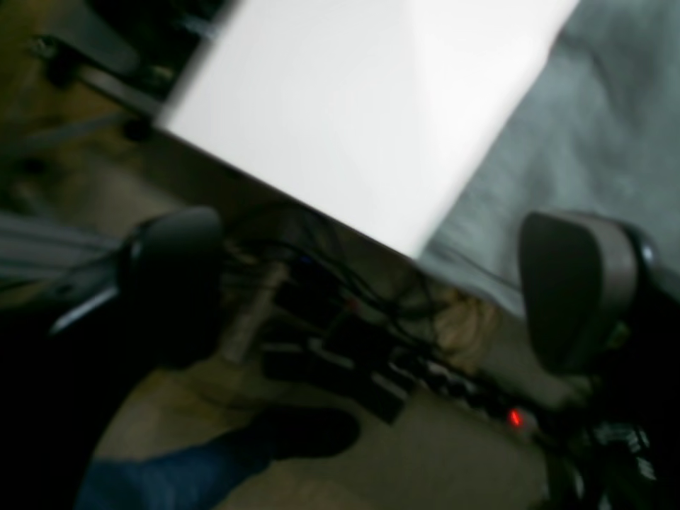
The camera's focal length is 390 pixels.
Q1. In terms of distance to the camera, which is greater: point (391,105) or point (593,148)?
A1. point (391,105)

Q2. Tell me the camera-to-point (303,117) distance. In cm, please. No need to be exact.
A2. 20

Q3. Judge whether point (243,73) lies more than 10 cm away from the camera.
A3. yes

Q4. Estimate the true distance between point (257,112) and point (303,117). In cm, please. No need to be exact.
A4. 3

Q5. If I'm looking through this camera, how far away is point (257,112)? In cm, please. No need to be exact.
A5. 21

